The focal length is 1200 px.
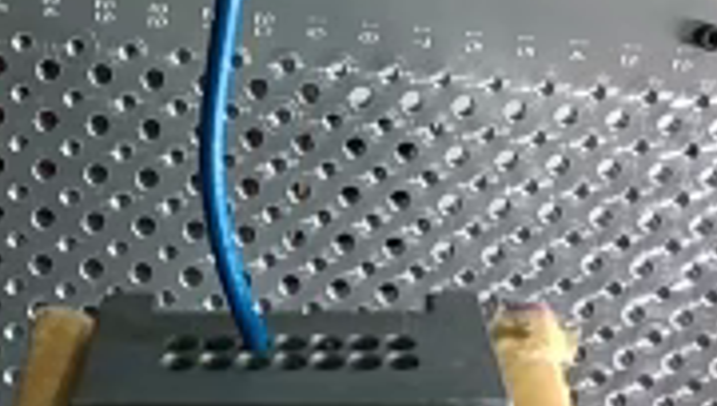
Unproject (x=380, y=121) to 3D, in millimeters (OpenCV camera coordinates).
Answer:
(8, -32, 465)

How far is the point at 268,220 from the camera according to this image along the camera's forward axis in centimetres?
47.2

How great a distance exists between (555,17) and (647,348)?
0.472 ft

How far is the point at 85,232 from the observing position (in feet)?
1.531

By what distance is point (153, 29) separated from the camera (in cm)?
44.4

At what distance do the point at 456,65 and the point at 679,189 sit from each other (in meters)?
0.102

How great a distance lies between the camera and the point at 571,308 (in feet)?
1.620

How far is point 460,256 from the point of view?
0.482 m

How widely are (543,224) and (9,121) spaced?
212mm

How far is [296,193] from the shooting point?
0.472m

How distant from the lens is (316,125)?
46.0cm

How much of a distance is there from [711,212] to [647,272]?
3.4 centimetres

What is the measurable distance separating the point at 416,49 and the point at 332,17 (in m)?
0.034

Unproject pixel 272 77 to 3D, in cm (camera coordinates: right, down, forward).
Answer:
(-3.3, -4.8, 45.3)

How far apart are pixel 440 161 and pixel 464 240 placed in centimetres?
3.5

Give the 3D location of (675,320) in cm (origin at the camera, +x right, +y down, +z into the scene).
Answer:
(12.8, 4.8, 49.9)

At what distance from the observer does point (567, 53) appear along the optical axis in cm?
45.9

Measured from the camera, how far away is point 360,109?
0.460m
